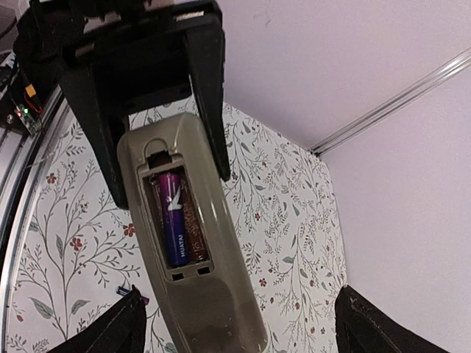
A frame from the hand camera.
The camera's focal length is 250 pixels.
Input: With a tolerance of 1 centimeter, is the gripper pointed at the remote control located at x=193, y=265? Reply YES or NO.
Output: NO
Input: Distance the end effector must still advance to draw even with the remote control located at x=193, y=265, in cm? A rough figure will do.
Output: 2 centimeters
